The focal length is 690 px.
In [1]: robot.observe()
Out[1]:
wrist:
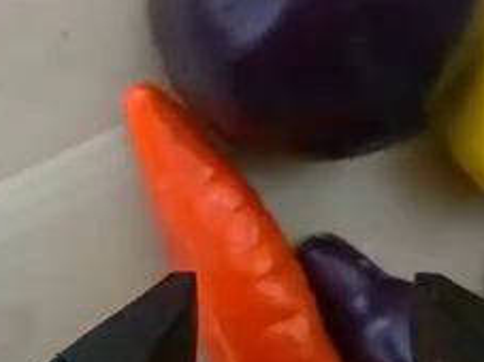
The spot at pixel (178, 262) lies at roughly 0.15 m from the camera.
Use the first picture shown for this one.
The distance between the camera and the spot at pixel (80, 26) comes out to 0.17 m.
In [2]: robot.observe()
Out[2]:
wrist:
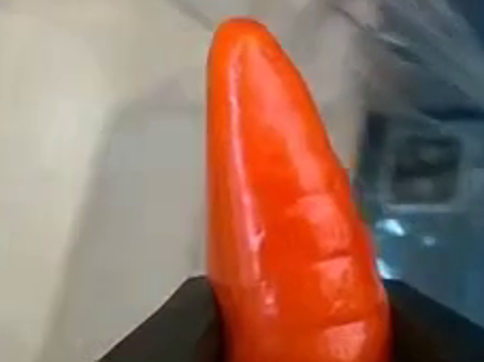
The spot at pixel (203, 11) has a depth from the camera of 0.30 m.
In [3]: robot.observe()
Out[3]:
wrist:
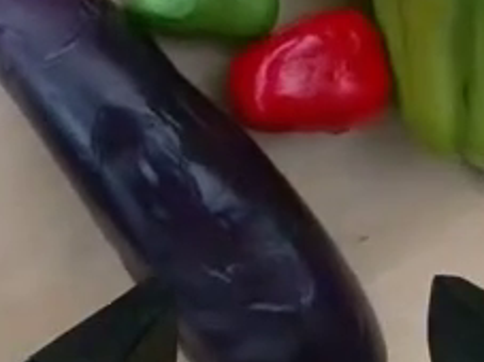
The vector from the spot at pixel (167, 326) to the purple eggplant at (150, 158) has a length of 0.04 m.
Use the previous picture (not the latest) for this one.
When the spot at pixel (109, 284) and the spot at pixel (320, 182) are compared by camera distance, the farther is the spot at pixel (109, 284).
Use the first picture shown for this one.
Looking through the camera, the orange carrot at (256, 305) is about 0.14 m away.
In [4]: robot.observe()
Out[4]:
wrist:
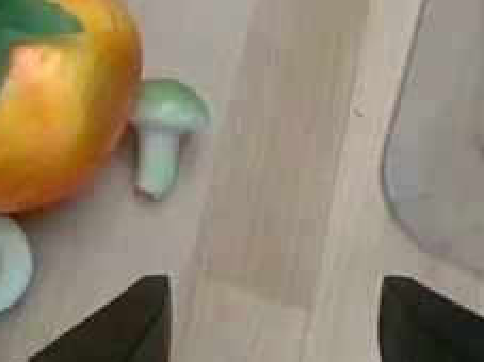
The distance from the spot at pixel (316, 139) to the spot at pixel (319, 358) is 0.08 m.
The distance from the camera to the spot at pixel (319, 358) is 0.24 m.
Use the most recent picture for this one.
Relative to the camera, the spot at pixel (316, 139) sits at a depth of 0.26 m.
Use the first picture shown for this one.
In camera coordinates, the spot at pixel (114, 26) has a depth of 0.17 m.
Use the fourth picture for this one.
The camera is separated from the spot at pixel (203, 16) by 0.26 m.
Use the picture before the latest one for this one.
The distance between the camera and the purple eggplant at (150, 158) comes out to 0.12 m.
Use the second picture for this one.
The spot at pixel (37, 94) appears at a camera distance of 0.25 m.
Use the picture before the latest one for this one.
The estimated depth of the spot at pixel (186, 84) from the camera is 0.13 m.
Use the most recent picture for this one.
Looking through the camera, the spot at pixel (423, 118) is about 0.29 m away.
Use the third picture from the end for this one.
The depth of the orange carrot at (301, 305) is 0.08 m.
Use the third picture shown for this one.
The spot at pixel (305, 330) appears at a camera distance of 0.13 m.
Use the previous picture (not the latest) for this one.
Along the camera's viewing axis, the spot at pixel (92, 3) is 0.13 m out.
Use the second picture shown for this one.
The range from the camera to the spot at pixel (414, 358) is 0.08 m.
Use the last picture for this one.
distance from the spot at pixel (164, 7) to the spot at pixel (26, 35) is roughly 0.10 m
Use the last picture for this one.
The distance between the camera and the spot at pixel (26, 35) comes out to 0.16 m.
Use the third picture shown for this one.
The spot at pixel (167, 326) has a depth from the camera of 0.10 m.
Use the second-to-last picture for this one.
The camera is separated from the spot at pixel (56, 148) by 0.13 m.
